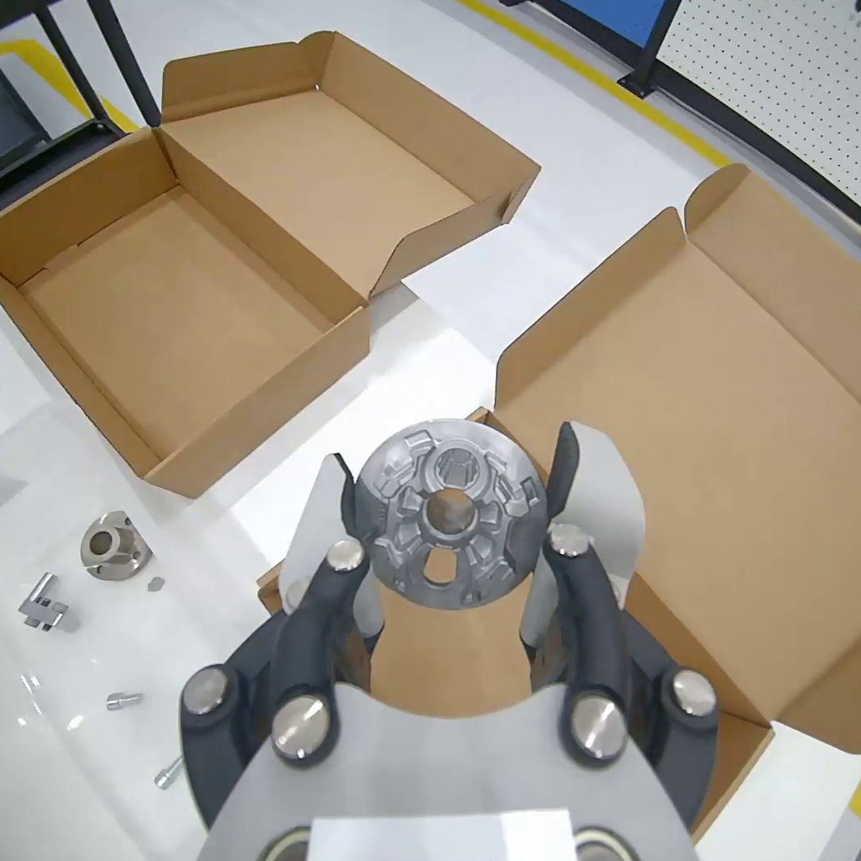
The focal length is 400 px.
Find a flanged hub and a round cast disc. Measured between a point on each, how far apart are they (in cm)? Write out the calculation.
Flanged hub: at (114, 549), depth ≈ 29.7 cm
Round cast disc: at (451, 514), depth ≈ 11.3 cm
Difference across the image ≈ 26.9 cm
Depth difference = 29.7 - 11.3 = 18.4 cm
Distance = √(difference across the image² + depth difference²) = √(26.9² + 18.4²) = 32.6 cm
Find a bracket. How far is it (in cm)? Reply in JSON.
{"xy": [45, 611], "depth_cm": 29.0}
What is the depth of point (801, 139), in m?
1.229
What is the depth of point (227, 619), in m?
0.312
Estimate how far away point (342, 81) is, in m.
0.453
